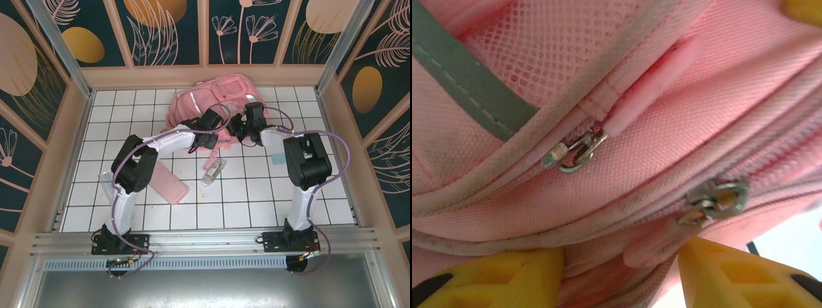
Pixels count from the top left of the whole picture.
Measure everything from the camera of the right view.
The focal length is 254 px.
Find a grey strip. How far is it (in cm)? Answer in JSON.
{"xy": [470, 79], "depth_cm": 6.8}
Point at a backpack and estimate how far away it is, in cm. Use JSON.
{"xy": [681, 122], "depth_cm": 6.6}
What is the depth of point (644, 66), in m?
0.062
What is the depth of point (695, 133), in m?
0.066
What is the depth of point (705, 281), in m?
0.068
